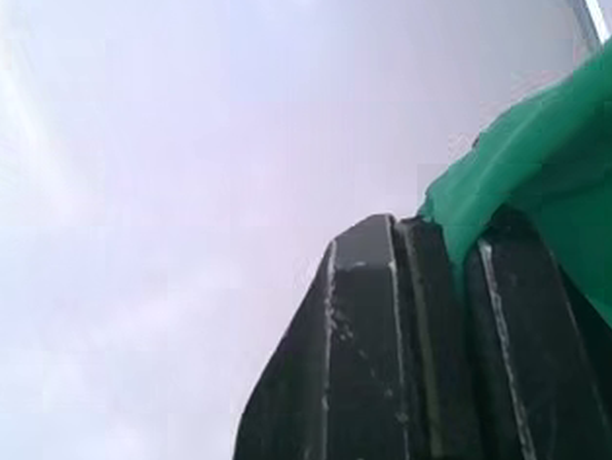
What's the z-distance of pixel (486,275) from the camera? Roughly 7.2 centimeters from the viewpoint.
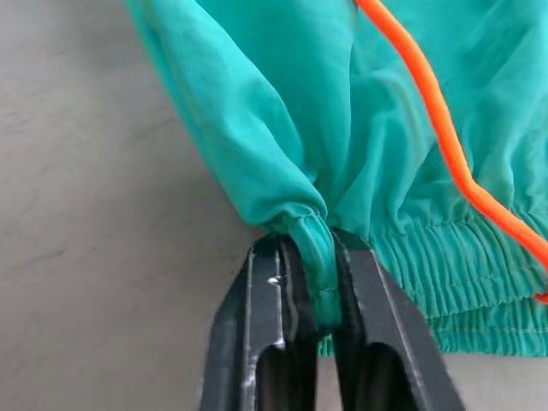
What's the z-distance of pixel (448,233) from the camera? Roughly 9.5 centimeters from the viewpoint.
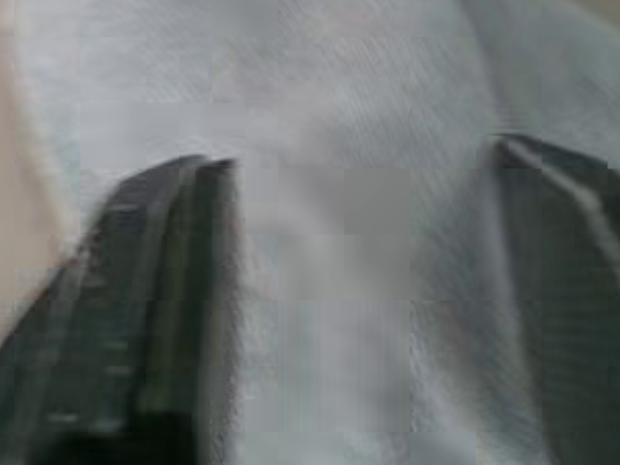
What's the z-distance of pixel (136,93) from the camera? Roughly 12.7 centimeters from the viewpoint.
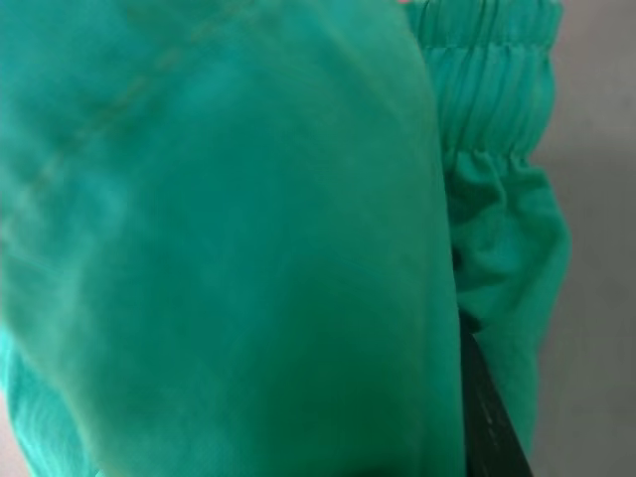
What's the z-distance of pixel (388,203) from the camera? Roughly 6.6 centimeters from the viewpoint.
